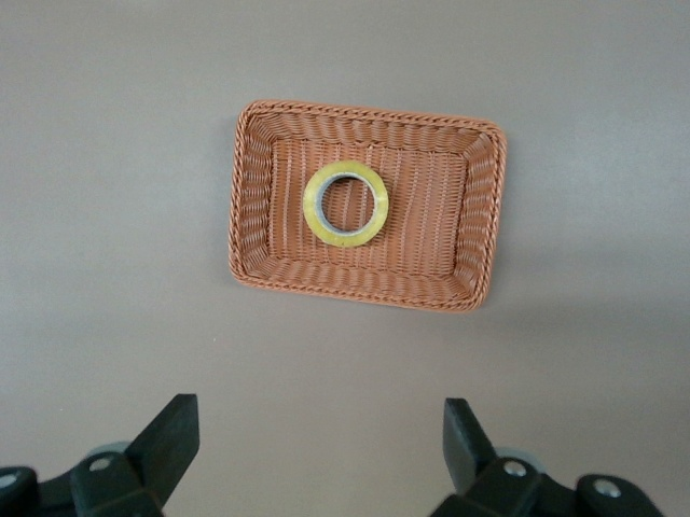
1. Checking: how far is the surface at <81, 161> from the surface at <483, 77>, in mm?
603
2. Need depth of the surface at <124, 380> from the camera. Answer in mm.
668
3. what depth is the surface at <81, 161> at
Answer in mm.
632
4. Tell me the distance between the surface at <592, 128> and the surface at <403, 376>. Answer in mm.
435
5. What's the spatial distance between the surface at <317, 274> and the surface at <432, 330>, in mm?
188
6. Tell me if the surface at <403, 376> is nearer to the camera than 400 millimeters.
No.
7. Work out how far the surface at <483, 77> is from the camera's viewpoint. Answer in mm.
566
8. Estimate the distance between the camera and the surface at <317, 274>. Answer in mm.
591
